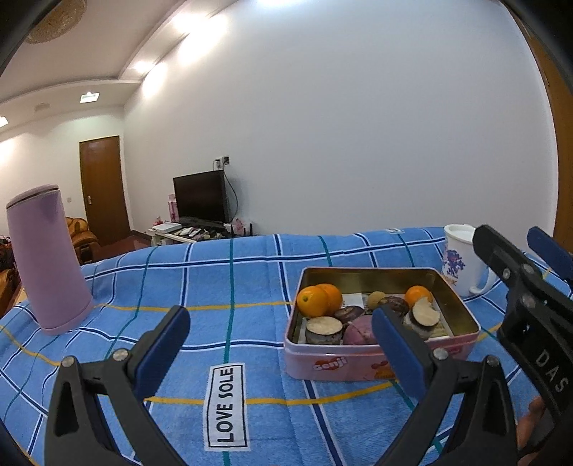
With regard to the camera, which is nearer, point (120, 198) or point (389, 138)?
point (389, 138)

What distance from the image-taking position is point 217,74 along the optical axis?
4.943 ft

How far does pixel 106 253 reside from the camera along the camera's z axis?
286.9 cm

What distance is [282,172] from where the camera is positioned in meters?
1.487

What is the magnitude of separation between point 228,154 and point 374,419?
1.902m

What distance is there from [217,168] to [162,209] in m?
1.406

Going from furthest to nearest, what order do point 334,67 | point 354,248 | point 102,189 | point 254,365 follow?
point 102,189
point 334,67
point 354,248
point 254,365

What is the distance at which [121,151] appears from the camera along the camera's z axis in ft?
10.486

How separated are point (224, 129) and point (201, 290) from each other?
175.0 centimetres

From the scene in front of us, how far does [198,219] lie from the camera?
1.966 metres

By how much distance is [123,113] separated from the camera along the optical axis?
2983mm

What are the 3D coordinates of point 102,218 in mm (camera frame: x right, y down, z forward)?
(-3395, -514, 3126)

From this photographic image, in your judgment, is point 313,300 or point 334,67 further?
point 334,67

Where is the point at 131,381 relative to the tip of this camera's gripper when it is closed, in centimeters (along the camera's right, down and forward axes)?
(-5.0, 1.2, -8.0)

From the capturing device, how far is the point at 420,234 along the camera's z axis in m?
0.376

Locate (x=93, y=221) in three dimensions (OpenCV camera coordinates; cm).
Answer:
(-351.3, -44.6, 297.3)

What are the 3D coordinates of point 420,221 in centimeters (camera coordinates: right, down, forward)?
(79.4, -13.5, 105.9)

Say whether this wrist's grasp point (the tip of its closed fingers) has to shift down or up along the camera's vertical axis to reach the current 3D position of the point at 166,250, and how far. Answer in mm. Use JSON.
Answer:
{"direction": "up", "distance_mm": 25}

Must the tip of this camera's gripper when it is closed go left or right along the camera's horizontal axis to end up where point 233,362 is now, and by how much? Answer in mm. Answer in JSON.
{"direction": "left", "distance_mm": 49}

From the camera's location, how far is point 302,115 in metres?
1.261

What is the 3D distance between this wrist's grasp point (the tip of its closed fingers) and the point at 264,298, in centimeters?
18.7

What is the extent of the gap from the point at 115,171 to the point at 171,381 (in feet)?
15.180

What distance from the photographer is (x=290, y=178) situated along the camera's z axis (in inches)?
57.57

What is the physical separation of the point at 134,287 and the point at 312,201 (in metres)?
1.259

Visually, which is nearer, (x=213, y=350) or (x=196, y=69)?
(x=213, y=350)

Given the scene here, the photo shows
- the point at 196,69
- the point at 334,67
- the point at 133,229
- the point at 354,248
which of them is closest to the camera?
the point at 354,248

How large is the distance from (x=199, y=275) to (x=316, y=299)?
201mm
